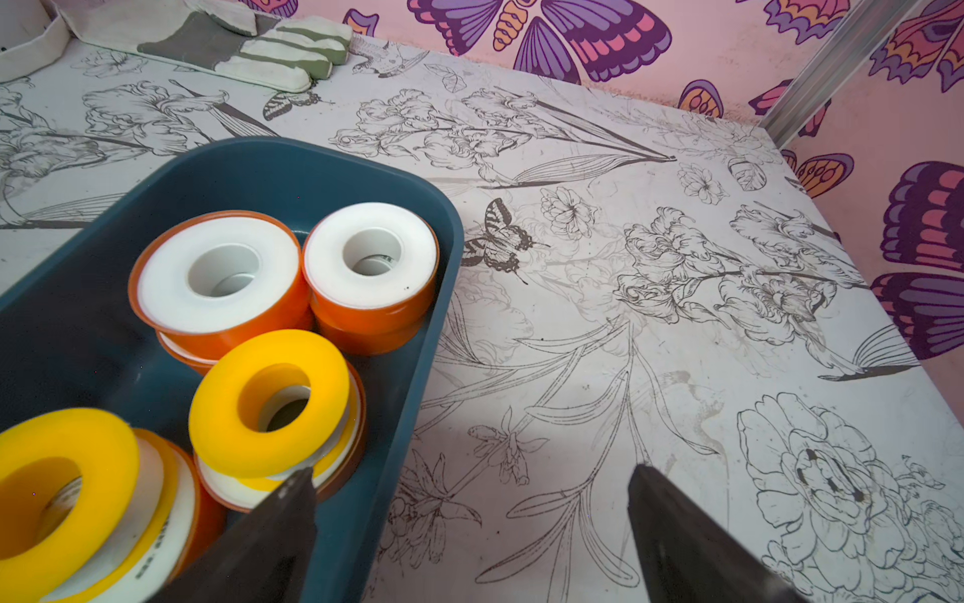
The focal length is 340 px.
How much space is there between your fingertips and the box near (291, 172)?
Approximately 21.1 cm.
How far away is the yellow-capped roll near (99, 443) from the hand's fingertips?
The fingertips are 13.9 cm from the yellow-capped roll near (99, 443).
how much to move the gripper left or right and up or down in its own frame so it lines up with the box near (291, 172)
The in-plane displacement from the gripper axis to the box near (291, 172) amounts to 11.9 cm to the left and 5.7 cm up.
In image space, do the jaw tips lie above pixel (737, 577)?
Yes.
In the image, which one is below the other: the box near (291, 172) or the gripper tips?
In the image, the gripper tips are below the box near (291, 172).
